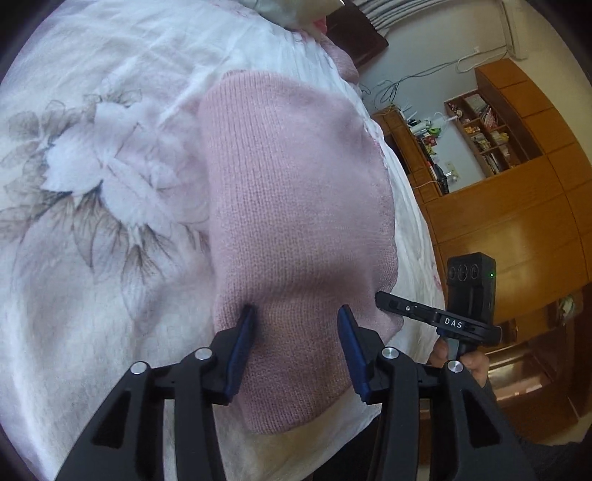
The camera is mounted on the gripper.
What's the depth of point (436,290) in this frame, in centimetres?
64 cm
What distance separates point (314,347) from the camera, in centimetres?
12 cm
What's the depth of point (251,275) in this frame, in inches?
4 in
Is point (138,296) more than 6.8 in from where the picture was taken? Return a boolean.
False
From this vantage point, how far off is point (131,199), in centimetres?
10 cm
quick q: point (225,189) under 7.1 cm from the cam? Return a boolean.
False
